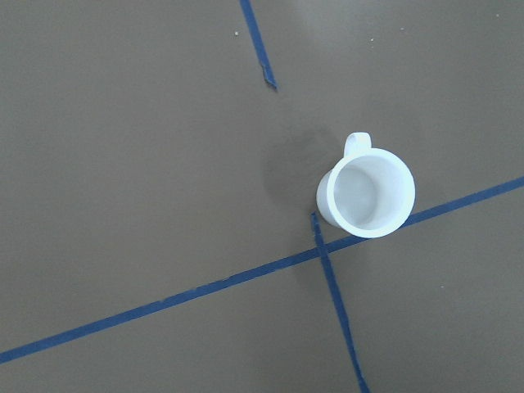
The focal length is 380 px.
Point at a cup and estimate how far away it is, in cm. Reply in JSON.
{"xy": [366, 194], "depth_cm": 39.8}
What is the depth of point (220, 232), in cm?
39.7
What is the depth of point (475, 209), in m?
0.415
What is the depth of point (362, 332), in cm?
40.0
